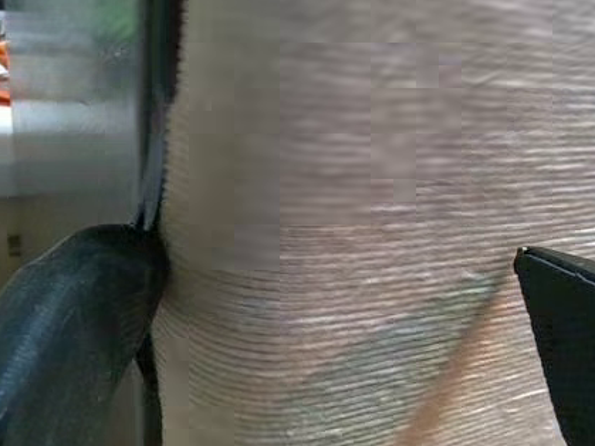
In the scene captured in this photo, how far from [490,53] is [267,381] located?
5.9 centimetres

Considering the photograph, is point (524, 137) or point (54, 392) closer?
point (54, 392)

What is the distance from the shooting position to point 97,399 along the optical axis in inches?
2.97

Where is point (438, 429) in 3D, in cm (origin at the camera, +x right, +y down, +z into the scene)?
(2.7, 4.0, 11.5)

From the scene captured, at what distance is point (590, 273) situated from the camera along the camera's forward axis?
0.082 metres

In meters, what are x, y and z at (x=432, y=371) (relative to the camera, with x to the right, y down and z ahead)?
(0.024, 0.027, 0.106)

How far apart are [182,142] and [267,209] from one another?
1.6 cm

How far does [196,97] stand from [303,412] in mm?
53

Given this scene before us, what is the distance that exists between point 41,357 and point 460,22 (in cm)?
6.5

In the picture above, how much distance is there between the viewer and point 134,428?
11.4 centimetres

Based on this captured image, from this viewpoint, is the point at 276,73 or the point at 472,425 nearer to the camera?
the point at 276,73

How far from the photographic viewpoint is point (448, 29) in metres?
0.075

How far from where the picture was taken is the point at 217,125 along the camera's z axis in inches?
3.00

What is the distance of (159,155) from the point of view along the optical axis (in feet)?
0.277

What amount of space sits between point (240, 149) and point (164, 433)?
0.058m

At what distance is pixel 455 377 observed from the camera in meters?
0.110

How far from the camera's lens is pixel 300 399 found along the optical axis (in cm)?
9.4

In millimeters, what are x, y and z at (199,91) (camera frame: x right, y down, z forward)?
(-13, -17, 76)

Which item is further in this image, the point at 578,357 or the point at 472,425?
the point at 472,425

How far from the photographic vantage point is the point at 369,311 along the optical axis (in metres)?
0.092
